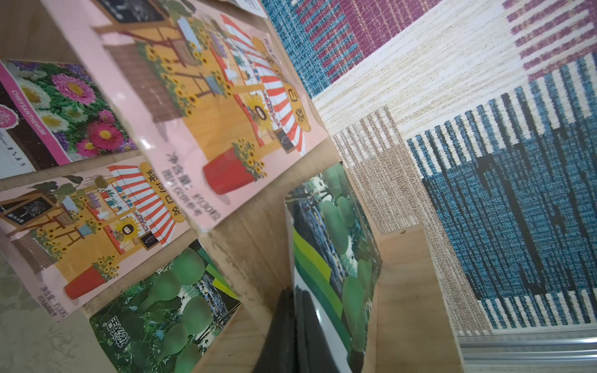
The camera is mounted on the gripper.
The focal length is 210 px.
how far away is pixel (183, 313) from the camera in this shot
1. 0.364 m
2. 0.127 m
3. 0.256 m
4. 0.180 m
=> 3. 0.256 m
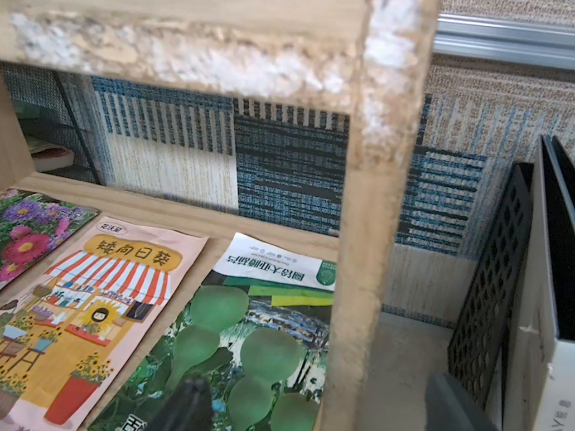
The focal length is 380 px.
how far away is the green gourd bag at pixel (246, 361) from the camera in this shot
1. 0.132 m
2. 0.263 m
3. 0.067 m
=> 2. 0.263 m
